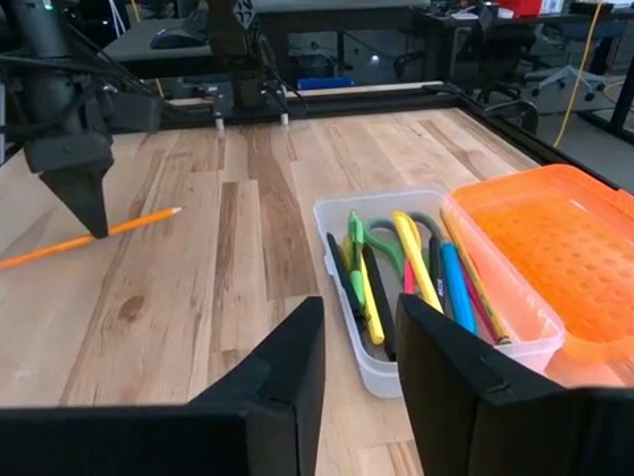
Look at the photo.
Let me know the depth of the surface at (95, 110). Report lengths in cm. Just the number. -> 35.9
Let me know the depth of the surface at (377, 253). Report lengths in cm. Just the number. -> 38.2
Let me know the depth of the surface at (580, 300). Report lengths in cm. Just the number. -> 32.1
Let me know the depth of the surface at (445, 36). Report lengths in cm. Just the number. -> 255.0
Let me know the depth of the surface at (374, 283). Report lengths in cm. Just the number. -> 34.1
